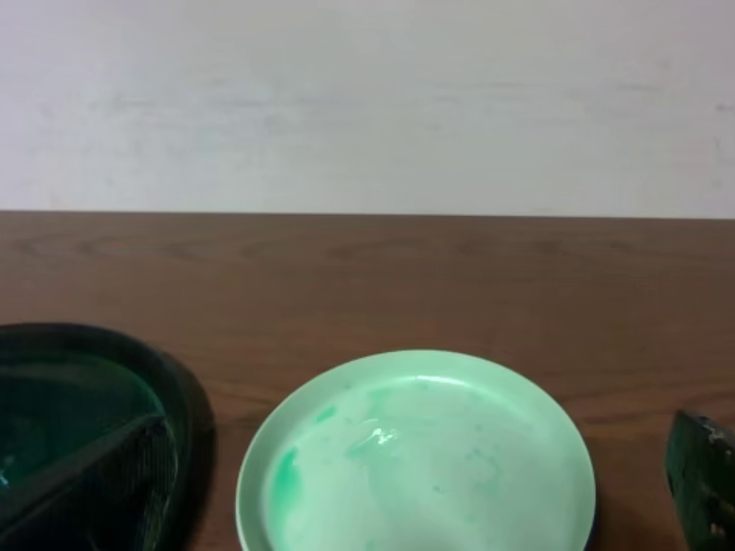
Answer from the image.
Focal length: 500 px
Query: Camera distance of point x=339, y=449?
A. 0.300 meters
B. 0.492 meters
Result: A
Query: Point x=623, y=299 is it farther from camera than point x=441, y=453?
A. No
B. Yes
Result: B
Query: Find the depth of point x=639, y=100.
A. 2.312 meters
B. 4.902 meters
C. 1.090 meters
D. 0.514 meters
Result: D
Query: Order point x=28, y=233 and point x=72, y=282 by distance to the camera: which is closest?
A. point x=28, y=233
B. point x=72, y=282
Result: B
